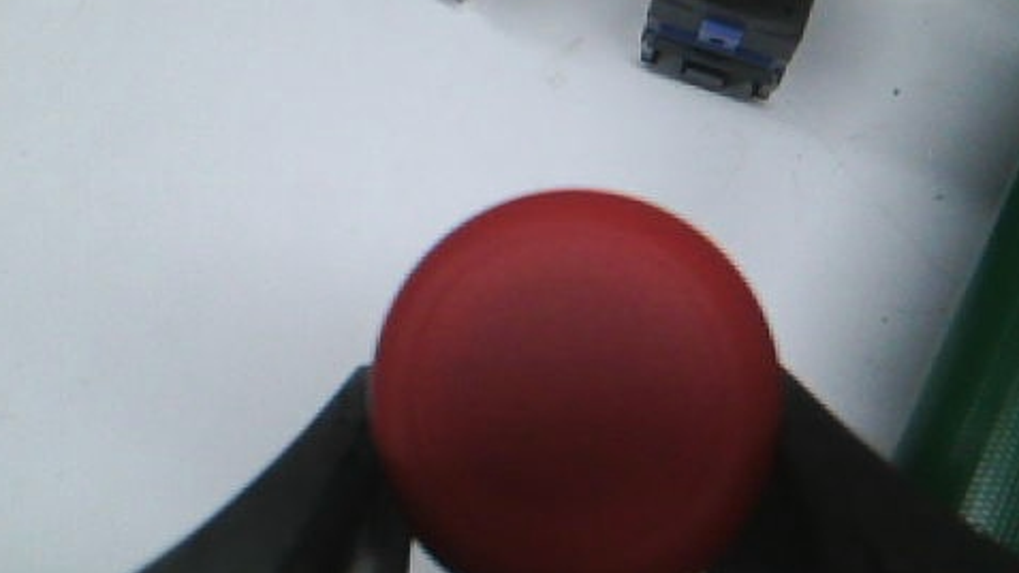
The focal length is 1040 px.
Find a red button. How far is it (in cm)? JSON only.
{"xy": [577, 388], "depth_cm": 9.8}
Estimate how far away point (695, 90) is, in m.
0.226
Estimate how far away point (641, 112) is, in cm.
22.5
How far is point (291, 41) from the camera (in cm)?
23.0
